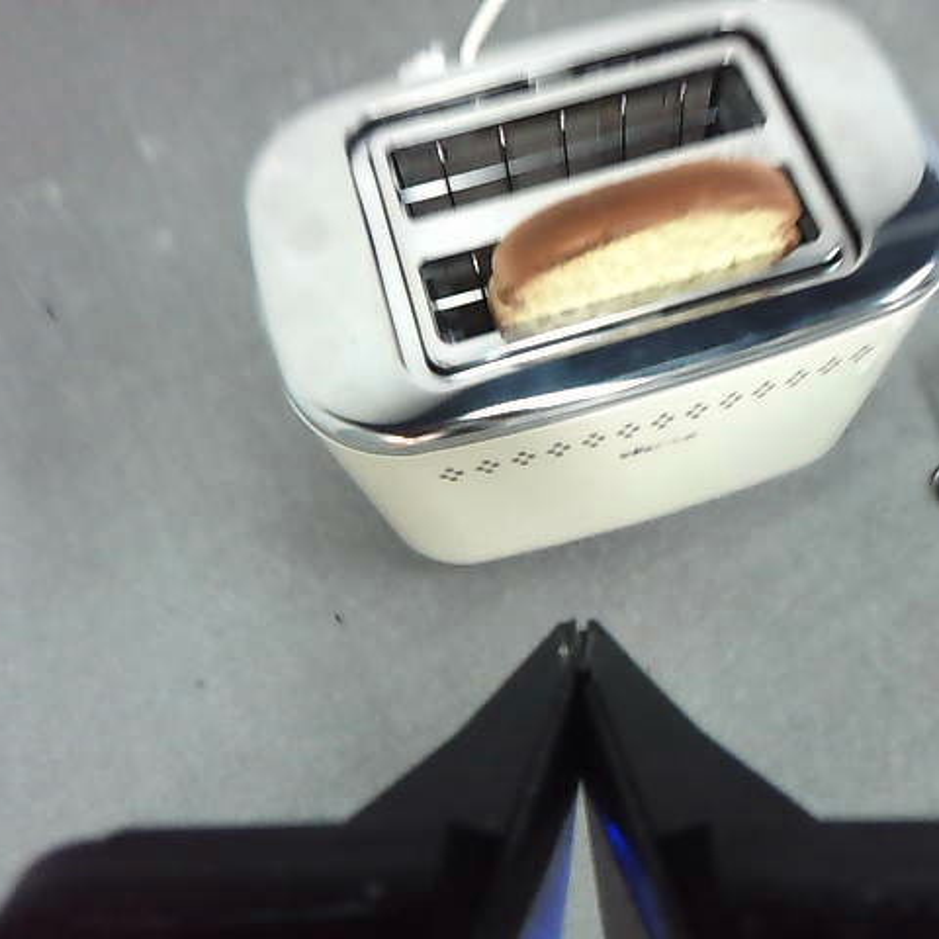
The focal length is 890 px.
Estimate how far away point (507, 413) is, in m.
0.29
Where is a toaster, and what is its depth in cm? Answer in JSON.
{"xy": [491, 445], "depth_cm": 30.6}
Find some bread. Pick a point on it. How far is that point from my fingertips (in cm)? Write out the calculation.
Where the fingertips would meet: pixel (577, 650), depth ≈ 13.3 cm
Bread: pixel (677, 229), depth ≈ 28.6 cm
Forward = object depth - fingertip depth = 28.6 - 13.3 = 15.3 cm
Right of the fingertips ≈ 3.2 cm
Down from the fingertips ≈ -10.4 cm
Distance = √(forward² + right² + down²) = √(15.3² + 3.2² + (-10.4)²) = 18.8 cm
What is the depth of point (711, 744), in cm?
9.3
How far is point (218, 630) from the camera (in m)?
0.46
